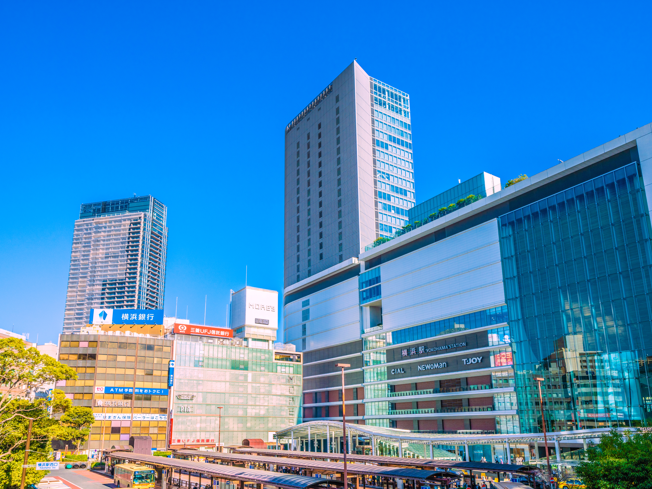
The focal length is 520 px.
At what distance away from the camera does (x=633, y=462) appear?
102 feet

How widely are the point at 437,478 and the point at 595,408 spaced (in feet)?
104

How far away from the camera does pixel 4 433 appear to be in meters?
48.9

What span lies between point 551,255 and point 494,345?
16457 mm

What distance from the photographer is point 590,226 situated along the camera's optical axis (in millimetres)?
67899

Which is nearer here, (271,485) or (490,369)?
(271,485)

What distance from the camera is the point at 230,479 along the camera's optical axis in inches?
1755

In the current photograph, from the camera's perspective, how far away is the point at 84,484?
6437 cm

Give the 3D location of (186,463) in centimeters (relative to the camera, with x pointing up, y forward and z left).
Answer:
(-2262, 5433, 1442)

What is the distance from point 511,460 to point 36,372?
58.5 metres

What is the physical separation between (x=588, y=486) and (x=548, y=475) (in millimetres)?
16613

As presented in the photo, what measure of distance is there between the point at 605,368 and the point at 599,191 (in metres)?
22.4

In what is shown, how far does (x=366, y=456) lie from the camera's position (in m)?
57.9

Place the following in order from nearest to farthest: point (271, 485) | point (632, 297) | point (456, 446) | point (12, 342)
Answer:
point (271, 485), point (12, 342), point (632, 297), point (456, 446)

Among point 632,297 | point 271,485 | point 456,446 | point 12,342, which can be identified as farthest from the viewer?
point 456,446

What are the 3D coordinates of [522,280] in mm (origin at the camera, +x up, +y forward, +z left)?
(-5265, 76377, -28856)

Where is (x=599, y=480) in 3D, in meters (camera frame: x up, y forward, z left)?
(-14.64, 32.14, -16.95)

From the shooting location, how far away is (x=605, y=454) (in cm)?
3511

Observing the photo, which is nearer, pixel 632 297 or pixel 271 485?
pixel 271 485

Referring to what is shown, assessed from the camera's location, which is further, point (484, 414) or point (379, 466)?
point (484, 414)

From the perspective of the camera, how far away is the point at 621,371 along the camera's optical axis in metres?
61.2

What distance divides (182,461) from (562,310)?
51.0 meters

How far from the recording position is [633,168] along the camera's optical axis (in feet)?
211
